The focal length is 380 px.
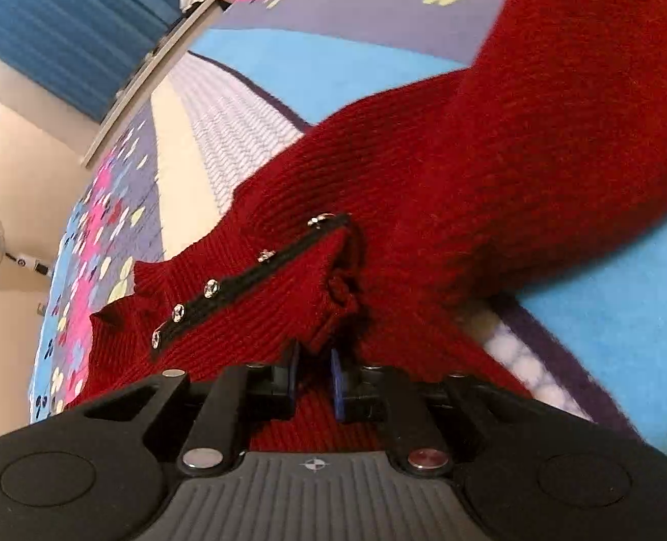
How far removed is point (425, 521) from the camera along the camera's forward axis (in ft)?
0.144

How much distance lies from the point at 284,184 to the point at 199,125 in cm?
40.3

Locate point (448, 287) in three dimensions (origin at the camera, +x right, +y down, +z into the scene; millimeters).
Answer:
(35, 5, 113)

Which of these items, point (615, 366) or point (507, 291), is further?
point (507, 291)

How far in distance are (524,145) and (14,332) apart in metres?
2.099

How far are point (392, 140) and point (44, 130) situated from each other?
201.2cm

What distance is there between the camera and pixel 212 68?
0.680 m

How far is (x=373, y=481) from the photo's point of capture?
0.053 meters

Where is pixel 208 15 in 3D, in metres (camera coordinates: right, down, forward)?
(-0.581, -1.208, 1.441)

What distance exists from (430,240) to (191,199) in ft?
1.154

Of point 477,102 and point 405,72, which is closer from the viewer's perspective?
point 477,102

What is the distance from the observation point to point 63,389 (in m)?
0.478

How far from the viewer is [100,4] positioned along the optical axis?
60.92 inches

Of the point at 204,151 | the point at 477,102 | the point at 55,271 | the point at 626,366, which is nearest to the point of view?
the point at 626,366

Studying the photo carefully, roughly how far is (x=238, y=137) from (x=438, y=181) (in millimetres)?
329

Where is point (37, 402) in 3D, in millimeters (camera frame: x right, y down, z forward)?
(-575, 268, 550)

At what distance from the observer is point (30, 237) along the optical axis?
1.565 m

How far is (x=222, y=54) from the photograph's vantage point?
692 mm

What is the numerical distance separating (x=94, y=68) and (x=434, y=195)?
256.5 cm

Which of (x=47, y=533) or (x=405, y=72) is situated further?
(x=405, y=72)

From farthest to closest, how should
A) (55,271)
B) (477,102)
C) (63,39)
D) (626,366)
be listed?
1. (63,39)
2. (55,271)
3. (477,102)
4. (626,366)

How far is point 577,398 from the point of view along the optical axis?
0.107 meters

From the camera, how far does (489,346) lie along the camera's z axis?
137mm
